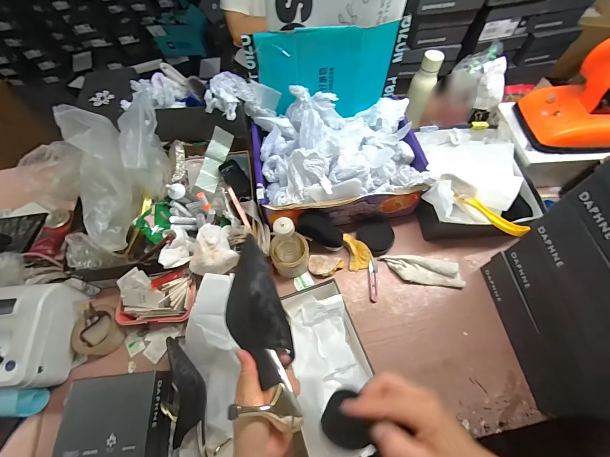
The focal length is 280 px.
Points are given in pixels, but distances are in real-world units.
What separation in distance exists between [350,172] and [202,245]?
0.343m

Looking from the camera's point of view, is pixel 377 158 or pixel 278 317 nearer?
pixel 278 317

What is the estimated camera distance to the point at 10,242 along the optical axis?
2.265 feet

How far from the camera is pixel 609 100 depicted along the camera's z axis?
1.967 ft

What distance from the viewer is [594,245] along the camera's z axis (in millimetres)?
394

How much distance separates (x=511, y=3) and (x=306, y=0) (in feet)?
1.833

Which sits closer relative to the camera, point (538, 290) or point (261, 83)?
point (538, 290)

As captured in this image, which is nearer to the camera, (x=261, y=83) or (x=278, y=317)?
(x=278, y=317)

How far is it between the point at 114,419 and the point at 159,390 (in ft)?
0.243

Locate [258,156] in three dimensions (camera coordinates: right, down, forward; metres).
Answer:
(-0.111, -0.171, 0.663)

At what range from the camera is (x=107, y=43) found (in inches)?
83.63

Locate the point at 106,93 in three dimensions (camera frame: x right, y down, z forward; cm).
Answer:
(-63.5, -43.1, 89.4)

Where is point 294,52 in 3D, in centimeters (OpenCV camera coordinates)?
(-2.3, -38.3, 60.7)

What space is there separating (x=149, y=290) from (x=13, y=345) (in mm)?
231

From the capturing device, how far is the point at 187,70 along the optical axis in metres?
2.028

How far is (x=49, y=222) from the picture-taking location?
2.168ft

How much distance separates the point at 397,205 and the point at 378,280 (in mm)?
187

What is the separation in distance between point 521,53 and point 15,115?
7.560 feet

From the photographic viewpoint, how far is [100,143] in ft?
1.717

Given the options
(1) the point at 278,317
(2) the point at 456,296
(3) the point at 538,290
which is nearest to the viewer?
(1) the point at 278,317

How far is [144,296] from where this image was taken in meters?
0.593

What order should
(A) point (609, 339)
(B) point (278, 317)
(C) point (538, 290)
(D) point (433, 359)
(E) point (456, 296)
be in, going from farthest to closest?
(E) point (456, 296) → (D) point (433, 359) → (C) point (538, 290) → (A) point (609, 339) → (B) point (278, 317)

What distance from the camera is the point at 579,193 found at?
40.7 centimetres
